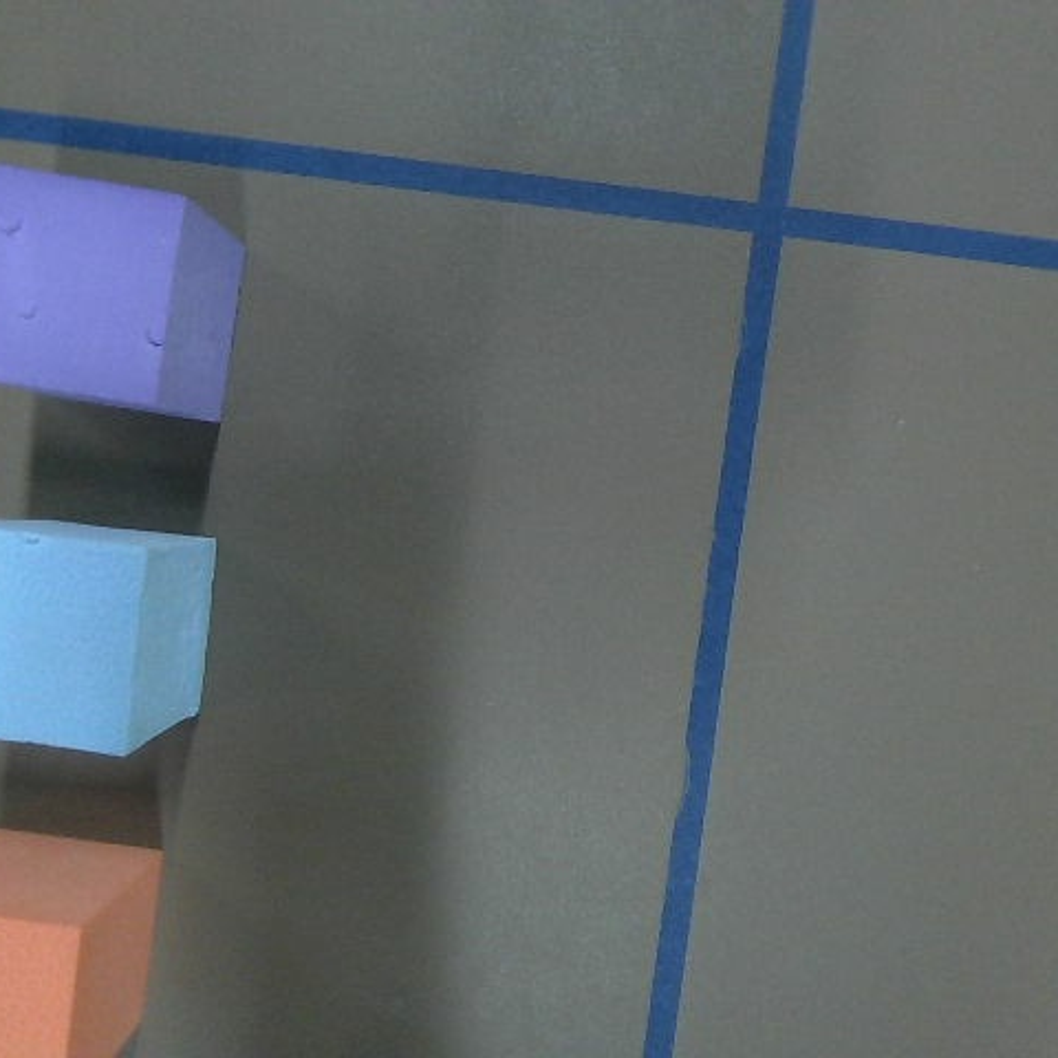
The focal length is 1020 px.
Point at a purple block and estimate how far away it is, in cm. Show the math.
Position in the image: (98, 287)
Edges: (79, 397), (115, 186)
Span in pixels = sqrt((115 - 79)^2 + (397 - 186)^2) = 214 px
Actual span: about 5.9 cm
Distance = focal length * actual span / span in pixels = 1020 * 5.9 / 214 = 28.1 cm
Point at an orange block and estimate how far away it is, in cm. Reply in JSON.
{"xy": [9, 948], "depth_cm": 27.8}
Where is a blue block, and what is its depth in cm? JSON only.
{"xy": [67, 627], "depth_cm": 28.0}
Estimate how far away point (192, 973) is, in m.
0.352
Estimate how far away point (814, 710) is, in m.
0.351
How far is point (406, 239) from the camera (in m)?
0.344
